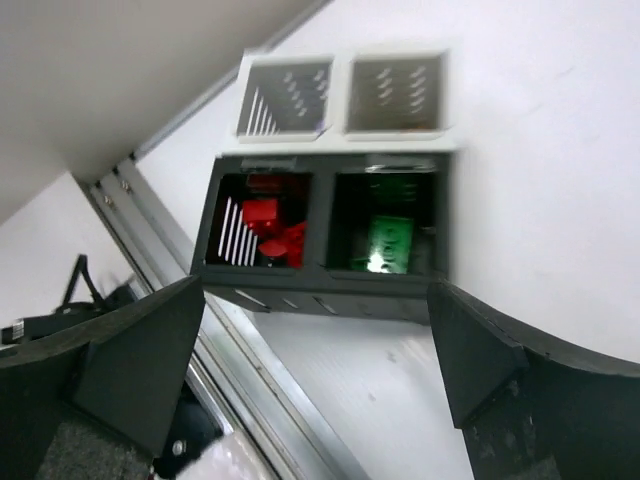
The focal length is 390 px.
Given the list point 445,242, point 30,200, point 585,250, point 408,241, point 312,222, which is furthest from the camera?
point 30,200

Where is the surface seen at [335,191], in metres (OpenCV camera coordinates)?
(0.005, -0.034, 0.294)

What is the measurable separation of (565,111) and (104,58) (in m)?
0.518

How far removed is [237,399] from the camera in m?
0.394

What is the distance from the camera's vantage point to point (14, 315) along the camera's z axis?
1.492 ft

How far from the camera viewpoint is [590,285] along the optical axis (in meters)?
0.354

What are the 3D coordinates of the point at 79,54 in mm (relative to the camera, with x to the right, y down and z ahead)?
(-276, -203, 430)

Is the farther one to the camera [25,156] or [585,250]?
[25,156]

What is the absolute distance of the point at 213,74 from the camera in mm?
554

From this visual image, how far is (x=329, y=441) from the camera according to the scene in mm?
357

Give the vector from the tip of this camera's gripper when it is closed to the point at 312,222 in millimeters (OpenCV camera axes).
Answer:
(-6, -30, 136)

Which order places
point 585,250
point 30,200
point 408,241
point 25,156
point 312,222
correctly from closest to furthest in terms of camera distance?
point 312,222, point 408,241, point 585,250, point 25,156, point 30,200

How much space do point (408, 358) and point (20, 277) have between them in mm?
466

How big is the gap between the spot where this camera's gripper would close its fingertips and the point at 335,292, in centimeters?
11.8

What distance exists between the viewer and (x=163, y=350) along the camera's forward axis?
11.5cm

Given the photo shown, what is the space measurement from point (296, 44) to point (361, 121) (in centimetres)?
20.1

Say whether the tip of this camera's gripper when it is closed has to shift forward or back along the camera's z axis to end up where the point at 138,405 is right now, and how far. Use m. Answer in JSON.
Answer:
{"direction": "back", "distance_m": 0.048}

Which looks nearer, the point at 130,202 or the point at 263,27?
the point at 130,202

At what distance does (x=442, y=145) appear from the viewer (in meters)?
0.284

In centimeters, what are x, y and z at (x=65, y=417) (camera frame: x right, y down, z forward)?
(-5.0, 3.4, 7.3)

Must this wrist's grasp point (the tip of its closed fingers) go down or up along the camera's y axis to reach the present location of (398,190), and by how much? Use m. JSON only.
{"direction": "up", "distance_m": 0.056}

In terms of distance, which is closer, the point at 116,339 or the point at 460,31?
the point at 116,339

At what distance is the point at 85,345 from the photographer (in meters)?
0.082

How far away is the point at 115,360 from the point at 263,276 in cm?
18.8

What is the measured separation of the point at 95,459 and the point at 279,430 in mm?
322

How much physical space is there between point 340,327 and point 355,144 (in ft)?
0.596

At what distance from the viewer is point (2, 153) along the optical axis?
44.6 cm
